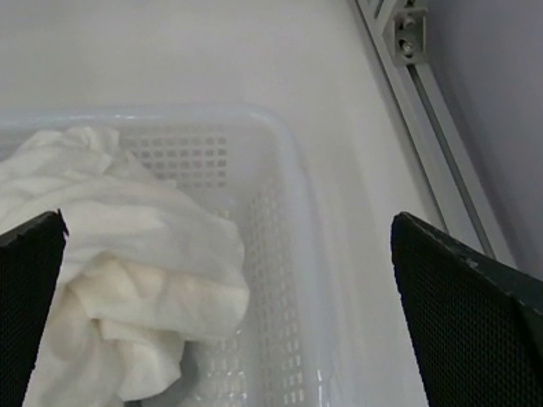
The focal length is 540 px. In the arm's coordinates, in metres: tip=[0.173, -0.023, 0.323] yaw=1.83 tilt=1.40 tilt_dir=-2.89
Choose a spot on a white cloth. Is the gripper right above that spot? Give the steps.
White cloth: at (151, 281)
Where the gripper would land: (214, 374)
Error right in the picture ≈ -0.041 m
Error up in the picture ≈ 0.041 m
Picture right, in the arm's axes = (cos(yaw), sin(yaw)) = (cos(1.83), sin(1.83)) = (-0.256, 0.967)
Picture up, in the arm's axes = (-sin(yaw), cos(yaw)) = (-0.967, -0.256)
Move = error right × picture right + error up × picture up = -0.041 × (-0.256, 0.967) + 0.041 × (-0.967, -0.256) = (-0.029, -0.050) m
New position = tip + move = (0.173, -0.023) + (-0.029, -0.050) = (0.144, -0.073) m
Distance to move = √((-0.029)² + (-0.050)²) = 0.058 m
Lined up (within 0.02 m)? 0.058 ≥ 0.02, so no
